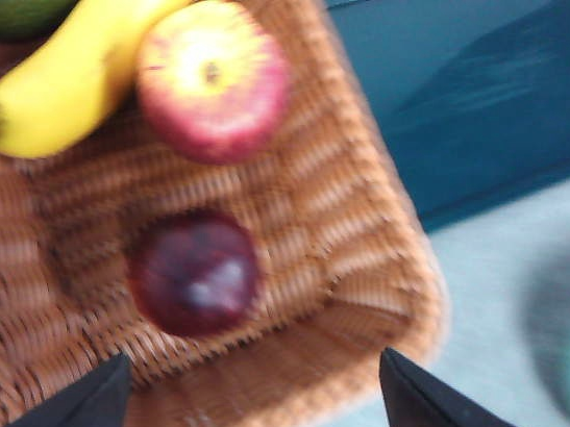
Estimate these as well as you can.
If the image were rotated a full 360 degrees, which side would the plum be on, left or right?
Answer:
left
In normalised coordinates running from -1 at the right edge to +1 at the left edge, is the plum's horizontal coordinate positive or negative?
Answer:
positive
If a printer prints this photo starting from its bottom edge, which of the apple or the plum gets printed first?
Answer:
the plum
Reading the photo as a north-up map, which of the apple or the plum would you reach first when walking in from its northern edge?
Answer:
the apple
